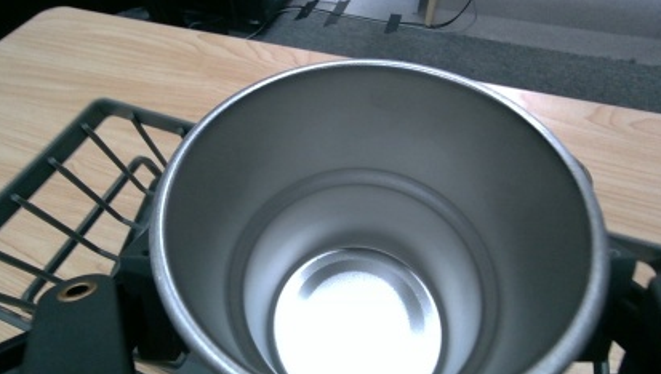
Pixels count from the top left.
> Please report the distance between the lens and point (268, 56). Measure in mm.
Roughly 335 millimetres
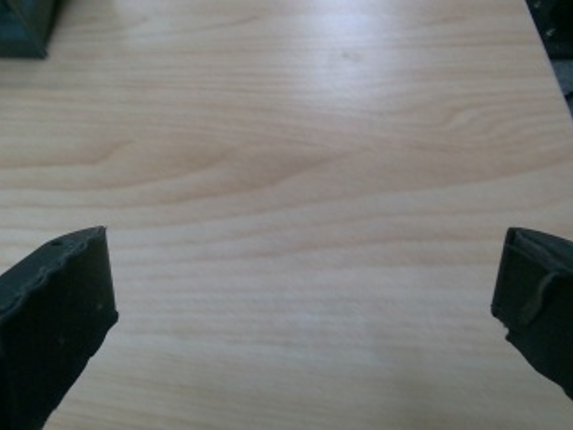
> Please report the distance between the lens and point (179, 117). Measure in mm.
Roughly 184 millimetres
